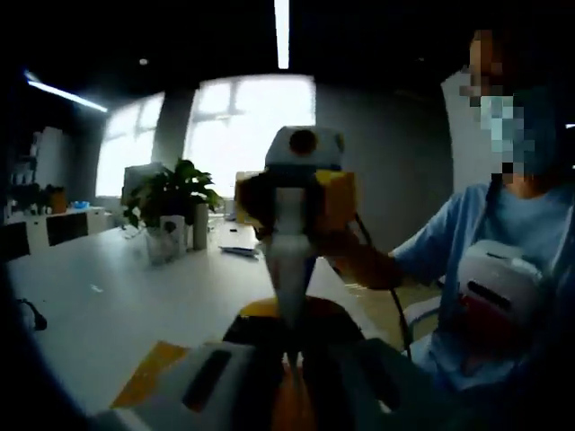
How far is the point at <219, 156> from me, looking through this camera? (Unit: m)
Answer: 2.266
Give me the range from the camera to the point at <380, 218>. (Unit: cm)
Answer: 234.8
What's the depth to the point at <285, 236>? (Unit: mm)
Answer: 76
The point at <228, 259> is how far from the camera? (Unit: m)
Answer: 0.581
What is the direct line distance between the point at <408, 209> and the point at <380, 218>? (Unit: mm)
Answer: 484
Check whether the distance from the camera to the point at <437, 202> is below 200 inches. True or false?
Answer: True.
